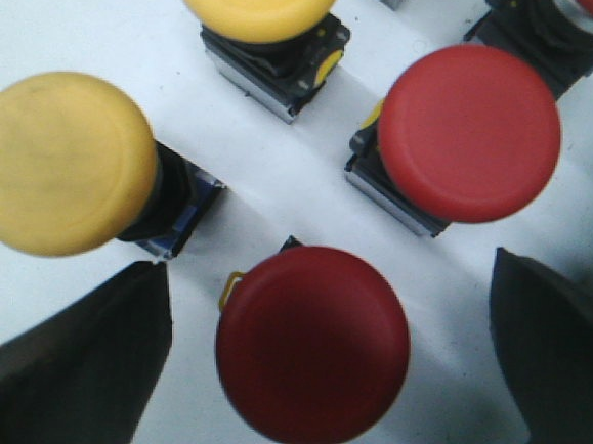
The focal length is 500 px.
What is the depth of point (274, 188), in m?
0.176
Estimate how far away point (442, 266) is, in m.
0.175
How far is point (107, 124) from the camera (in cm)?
10.1
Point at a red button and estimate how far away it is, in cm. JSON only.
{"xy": [311, 344], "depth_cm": 9.7}
